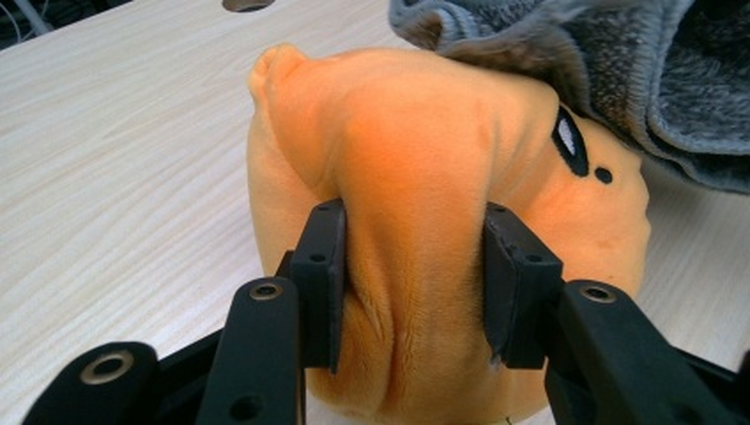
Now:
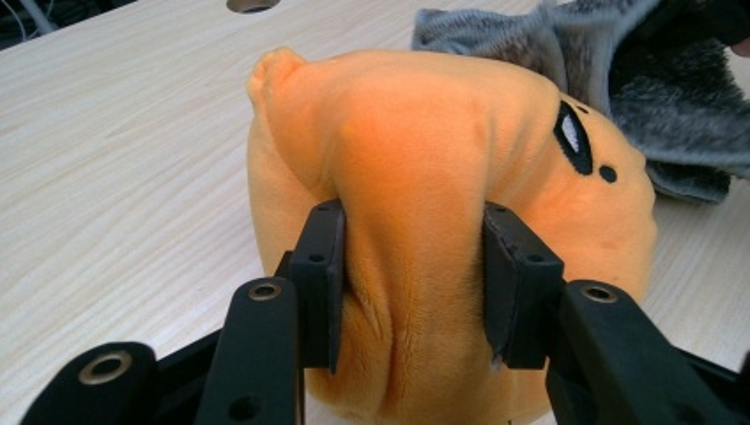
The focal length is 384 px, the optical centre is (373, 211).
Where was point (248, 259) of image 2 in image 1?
[247, 258]
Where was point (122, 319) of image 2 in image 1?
[122, 319]
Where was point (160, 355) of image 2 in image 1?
[161, 354]
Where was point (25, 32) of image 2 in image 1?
[20, 33]
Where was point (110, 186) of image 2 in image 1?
[108, 187]
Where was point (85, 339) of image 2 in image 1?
[86, 338]
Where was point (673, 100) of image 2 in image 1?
moved
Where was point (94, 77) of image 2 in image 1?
[91, 77]
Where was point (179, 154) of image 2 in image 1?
[176, 154]
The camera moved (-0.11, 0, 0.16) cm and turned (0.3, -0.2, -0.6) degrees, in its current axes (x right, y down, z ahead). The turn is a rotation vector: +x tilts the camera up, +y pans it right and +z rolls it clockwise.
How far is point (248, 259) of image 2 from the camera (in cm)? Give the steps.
Same point in image 1: (247, 258)
Lens distortion: small
With the camera's turn undone = (247, 258) rotated by (-0.3, 0.2, 0.6) degrees = (248, 259)
Disparity in x = 248 - 248 = 0 px, too small to triangulate
Estimated depth ≈ 18.7 cm
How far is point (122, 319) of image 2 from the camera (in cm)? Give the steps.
Same point in image 1: (122, 319)
Lens distortion: small
With the camera's turn undone = (122, 319) rotated by (-0.3, 0.2, 0.6) degrees = (122, 318)
Disparity in y = 318 - 319 = -1 px, too small to triangulate
Estimated depth ≈ 17.0 cm
